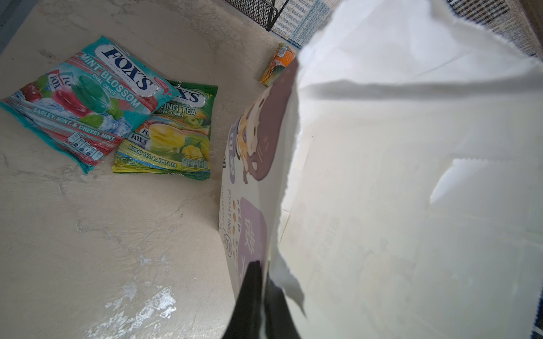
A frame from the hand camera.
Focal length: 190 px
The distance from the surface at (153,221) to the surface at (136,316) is 11.3cm.
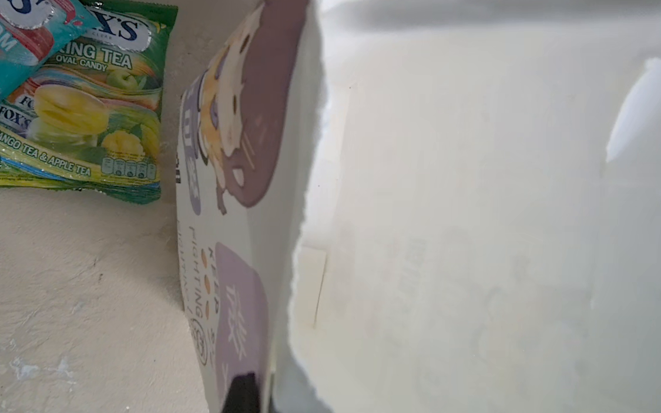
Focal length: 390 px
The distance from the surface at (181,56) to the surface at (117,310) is 21.6cm.
